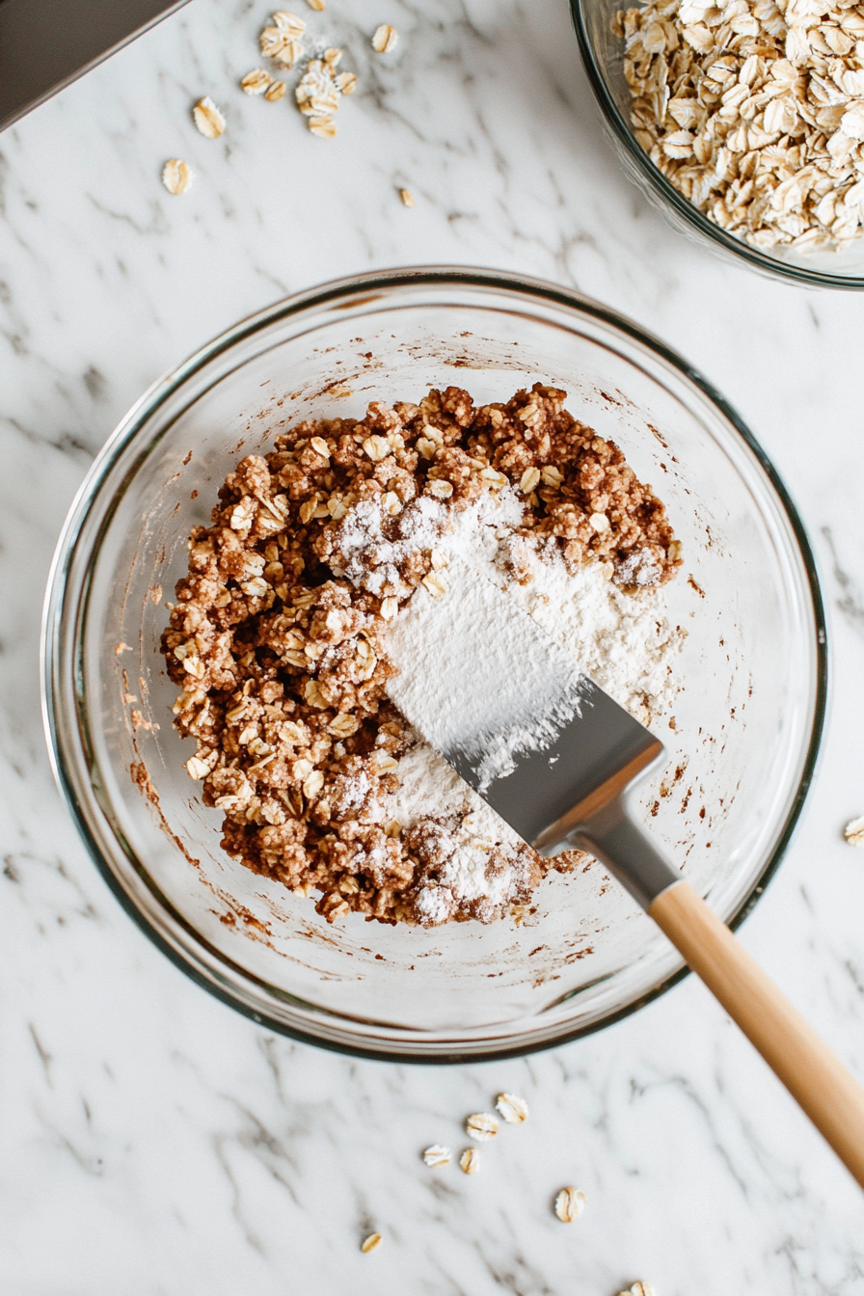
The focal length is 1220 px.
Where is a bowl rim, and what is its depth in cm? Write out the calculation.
Pixel: (144, 415)
Edge pixels: (370, 1057), (416, 266)
Size in the image = sqrt((416 - 370)^2 + (1057 - 266)^2) = 792 px
Real size ≈ 24.6 cm
Depth = focal length * real size / size in the image = 1220 * 24.6 / 792 = 37.9 cm
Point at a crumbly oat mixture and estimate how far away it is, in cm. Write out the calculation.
Pixel: (337, 617)
Edge pixels: (267, 874), (520, 391)
Size in the image = sqrt((520 - 267)^2 + (874 - 391)^2) = 545 px
Real size ≈ 16.6 cm
Depth = focal length * real size / size in the image = 1220 * 16.6 / 545 = 37.2 cm
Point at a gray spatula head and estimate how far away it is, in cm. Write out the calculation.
Pixel: (523, 719)
Edge pixels: (414, 595), (667, 882)
Size in the image = sqrt((667 - 414)^2 + (882 - 595)^2) = 383 px
Real size ≈ 11.2 cm
Depth = focal length * real size / size in the image = 1220 * 11.2 / 383 = 35.7 cm
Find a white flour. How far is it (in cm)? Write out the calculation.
Pixel: (565, 616)
Edge pixels: (429, 919), (550, 542)
Size in the image = sqrt((550 - 429)^2 + (919 - 542)^2) = 396 px
Real size ≈ 12.2 cm
Depth = focal length * real size / size in the image = 1220 * 12.2 / 396 = 37.6 cm
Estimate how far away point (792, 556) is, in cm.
39.1
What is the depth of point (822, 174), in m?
0.400
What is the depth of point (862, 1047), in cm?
43.8
